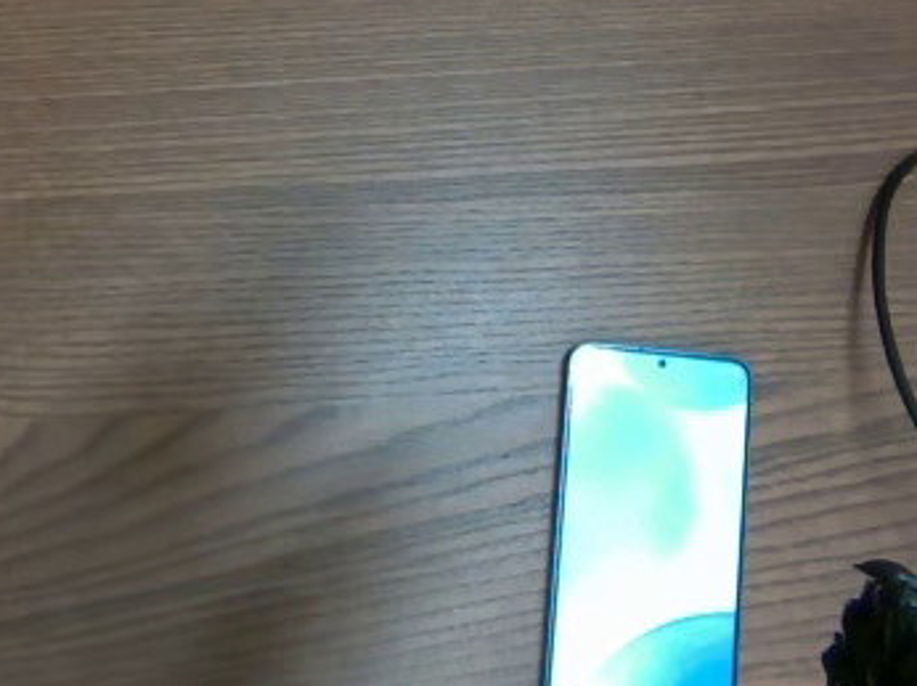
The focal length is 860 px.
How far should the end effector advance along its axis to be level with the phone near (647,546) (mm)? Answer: 198
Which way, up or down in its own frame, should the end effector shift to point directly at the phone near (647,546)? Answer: down
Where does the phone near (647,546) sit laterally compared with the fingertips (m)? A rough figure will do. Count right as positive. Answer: +0.11
